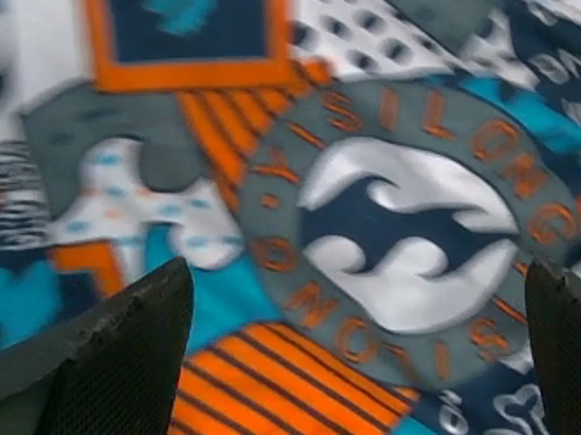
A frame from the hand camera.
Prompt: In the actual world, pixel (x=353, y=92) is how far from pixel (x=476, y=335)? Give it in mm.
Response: approx 128mm

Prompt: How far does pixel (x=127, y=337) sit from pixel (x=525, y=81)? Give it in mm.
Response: ~247mm

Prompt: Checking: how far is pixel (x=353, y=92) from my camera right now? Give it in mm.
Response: Roughly 303mm.

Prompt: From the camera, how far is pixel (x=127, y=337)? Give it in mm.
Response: 112mm, roughly.

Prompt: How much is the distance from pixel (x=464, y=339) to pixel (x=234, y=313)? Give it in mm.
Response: About 108mm.

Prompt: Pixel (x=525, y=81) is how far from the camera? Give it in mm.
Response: Its depth is about 302mm.

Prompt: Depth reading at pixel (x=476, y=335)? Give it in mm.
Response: 315mm or so.

